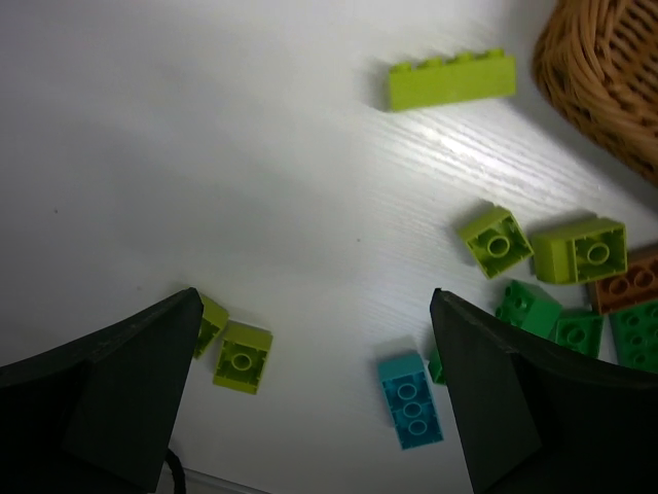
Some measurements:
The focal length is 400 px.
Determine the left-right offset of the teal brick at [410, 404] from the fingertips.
Estimate: 6.1 cm to the right.
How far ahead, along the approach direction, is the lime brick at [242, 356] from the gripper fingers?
Looks like 3.8 cm.
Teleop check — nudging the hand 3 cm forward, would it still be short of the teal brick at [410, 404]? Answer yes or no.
no
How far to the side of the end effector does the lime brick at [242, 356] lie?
Close to 5.4 cm to the left.
